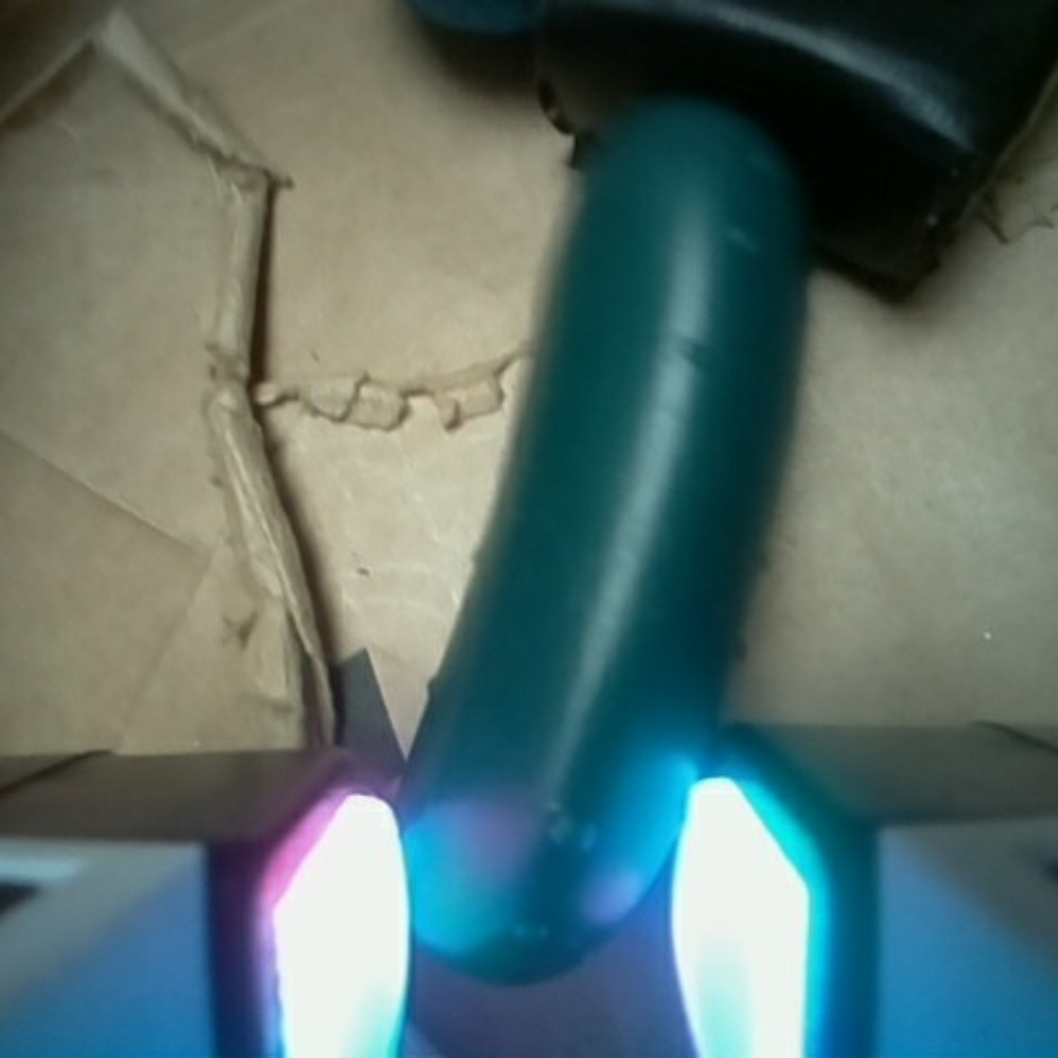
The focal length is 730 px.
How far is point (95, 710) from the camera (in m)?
0.08
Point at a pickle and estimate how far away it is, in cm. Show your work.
Pixel: (638, 508)
Edges: (494, 974), (749, 128)
Apparent span = √((749 − 494)² + (974 − 128)²) = 884 px
Real span ≈ 7.6 cm
Depth = focal length × real span ÷ apparent span = 730 × 7.6 ÷ 884 = 6.3 cm
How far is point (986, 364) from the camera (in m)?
0.07
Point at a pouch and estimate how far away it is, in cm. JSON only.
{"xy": [871, 109], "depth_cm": 5.3}
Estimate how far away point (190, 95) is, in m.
0.10
